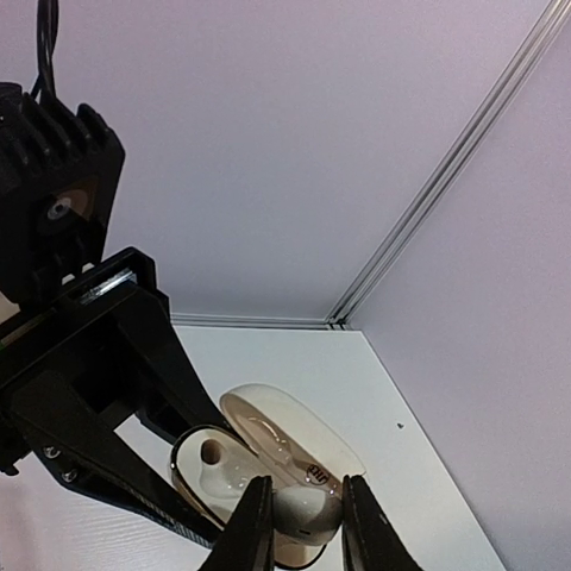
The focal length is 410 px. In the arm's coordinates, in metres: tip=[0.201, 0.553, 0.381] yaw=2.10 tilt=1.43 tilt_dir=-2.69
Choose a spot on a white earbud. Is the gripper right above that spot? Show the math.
White earbud: pixel (308, 510)
Where the gripper would land: (305, 493)
Error right in the picture ≈ -0.004 m
Error up in the picture ≈ -0.009 m
Picture right, in the arm's axes = (cos(yaw), sin(yaw)) = (cos(2.10), sin(2.10)) = (-0.505, 0.863)
Picture up, in the arm's axes = (-sin(yaw), cos(yaw)) = (-0.863, -0.505)
Move = error right * picture right + error up * picture up = -0.004 * (-0.505, 0.863) + (-0.009) * (-0.863, -0.505) = (0.010, 0.001) m
New position = tip + move = (0.201, 0.553) + (0.010, 0.001) = (0.211, 0.554) m
Length of the move = sqrt(0.010^2 + 0.001^2) = 0.010 m
Lined up (within 0.02 m)? 0.010 < 0.02, so yes
